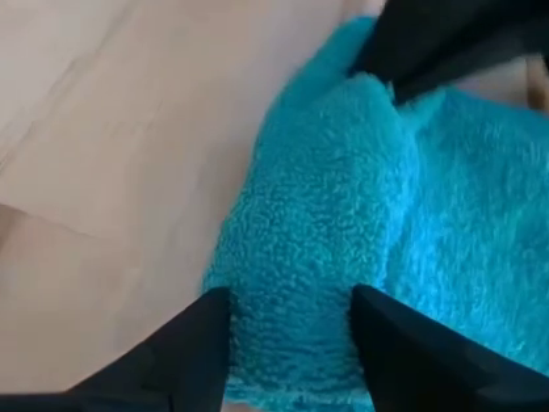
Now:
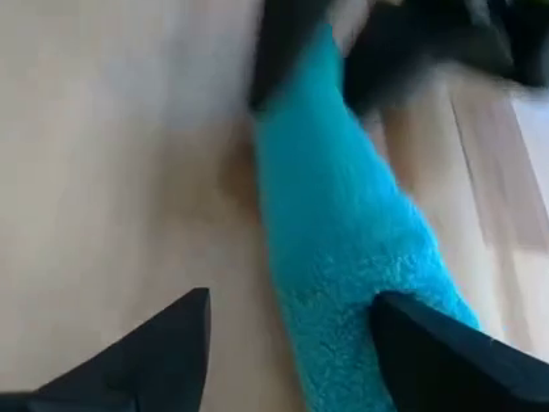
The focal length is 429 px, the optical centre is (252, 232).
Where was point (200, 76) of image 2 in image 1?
hidden
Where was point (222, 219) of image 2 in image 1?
hidden
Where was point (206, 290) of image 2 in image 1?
on the gripper
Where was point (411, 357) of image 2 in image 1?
on the gripper
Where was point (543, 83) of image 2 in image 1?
moved
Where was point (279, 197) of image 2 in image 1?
moved
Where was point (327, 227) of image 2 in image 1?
moved
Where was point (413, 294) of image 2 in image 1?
on the gripper
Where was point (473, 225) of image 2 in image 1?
out of view
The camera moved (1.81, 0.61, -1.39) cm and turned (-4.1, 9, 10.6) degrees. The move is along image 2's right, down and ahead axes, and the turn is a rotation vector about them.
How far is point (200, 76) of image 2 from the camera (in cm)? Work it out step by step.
In image 1: hidden, so can't triangulate
Depth: about 17.6 cm
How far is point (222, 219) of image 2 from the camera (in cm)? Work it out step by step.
In image 1: hidden, so can't triangulate
Depth: about 14.9 cm
